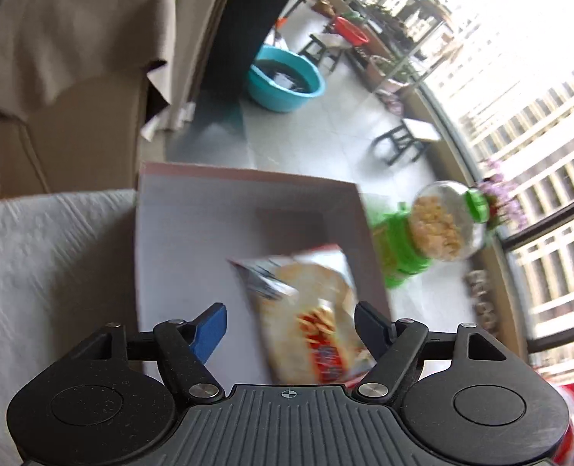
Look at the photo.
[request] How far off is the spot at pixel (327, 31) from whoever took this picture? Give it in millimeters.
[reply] approximately 2008 millimeters
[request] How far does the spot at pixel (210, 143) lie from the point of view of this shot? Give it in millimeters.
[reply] approximately 964 millimeters
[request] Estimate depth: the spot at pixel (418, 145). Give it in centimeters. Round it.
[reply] approximately 154 centimeters
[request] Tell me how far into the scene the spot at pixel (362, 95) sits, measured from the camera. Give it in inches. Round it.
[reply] approximately 67 inches
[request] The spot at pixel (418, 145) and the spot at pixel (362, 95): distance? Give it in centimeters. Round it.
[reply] approximately 50 centimeters
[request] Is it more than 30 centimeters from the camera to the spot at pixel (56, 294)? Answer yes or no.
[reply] no
